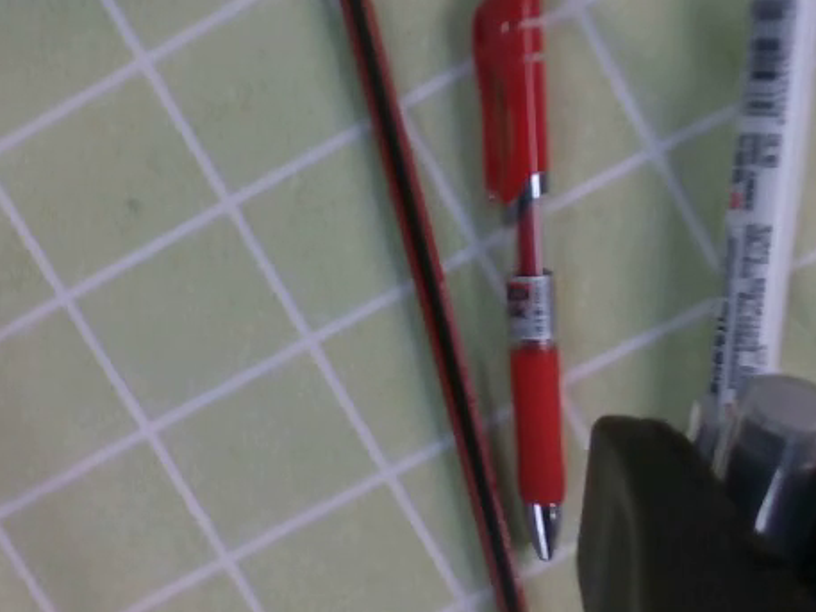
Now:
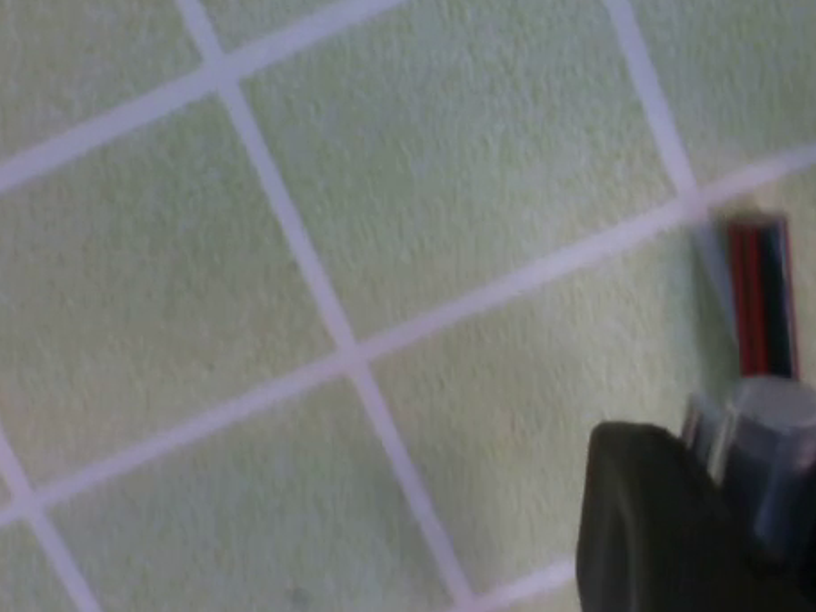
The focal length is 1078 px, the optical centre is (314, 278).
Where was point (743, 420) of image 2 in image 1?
on the gripper
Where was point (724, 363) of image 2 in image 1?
[346, 44]
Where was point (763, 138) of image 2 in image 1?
out of view
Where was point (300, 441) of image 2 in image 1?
[123, 113]
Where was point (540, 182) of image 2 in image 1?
out of view
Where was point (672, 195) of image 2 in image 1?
out of view
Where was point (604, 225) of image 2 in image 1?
out of view
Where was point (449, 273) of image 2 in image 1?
[191, 8]
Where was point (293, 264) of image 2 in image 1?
[107, 11]
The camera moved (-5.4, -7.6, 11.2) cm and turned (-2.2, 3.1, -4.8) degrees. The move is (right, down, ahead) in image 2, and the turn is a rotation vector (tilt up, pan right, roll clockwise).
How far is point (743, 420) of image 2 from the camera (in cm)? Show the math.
Same point in image 1: it moves with the camera, so can't triangulate
Depth ≈ 10.3 cm
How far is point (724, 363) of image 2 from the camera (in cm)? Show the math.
Same point in image 1: (346, 44)
Lens distortion: small
With the camera's turn undone = (346, 44) rotated by (2.2, -3.1, 4.8) degrees = (309, 2)
Parallax in x = 309 - 724 = -415 px
Pixels from centre = 309 - 314 = -5 px
Depth = (focal length · move right - pixels from centre · move ahead) / parallax = (1078 · (-5.4) - (-5) · 11.2) / (-415) = (-5821.2 - (-56)) / (-415) = -5765.2 / (-415) = 13.9 cm
